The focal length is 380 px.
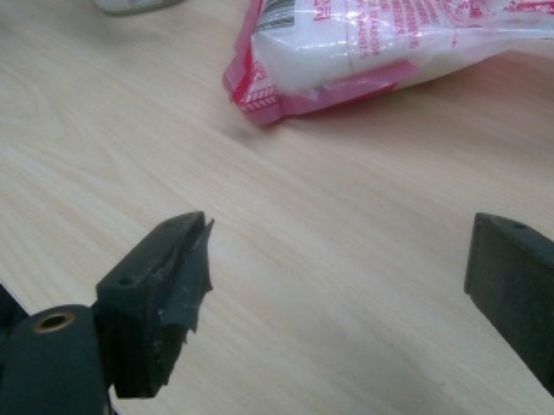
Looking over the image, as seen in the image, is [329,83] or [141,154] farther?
[141,154]

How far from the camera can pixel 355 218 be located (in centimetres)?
15.9

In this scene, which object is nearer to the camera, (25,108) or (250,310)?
(250,310)

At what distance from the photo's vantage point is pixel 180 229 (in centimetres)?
8.7

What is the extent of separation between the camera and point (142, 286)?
0.065 metres

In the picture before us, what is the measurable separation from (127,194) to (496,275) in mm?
155

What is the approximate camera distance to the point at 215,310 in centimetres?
14.4

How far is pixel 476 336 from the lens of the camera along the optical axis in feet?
0.418

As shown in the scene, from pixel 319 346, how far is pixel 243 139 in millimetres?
108

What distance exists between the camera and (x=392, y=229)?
0.507ft

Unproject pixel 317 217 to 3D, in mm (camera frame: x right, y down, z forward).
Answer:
(18, 4, 162)

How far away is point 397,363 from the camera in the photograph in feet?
0.413

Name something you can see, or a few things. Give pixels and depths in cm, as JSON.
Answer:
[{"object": "bag", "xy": [421, 42], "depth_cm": 15.0}]

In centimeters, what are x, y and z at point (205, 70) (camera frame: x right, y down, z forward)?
(-4.2, -8.2, 22.7)

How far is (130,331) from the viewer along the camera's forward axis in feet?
0.214

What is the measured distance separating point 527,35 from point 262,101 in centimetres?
11.7

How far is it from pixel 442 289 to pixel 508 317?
0.059 metres

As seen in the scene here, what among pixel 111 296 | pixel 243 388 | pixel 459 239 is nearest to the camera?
pixel 111 296
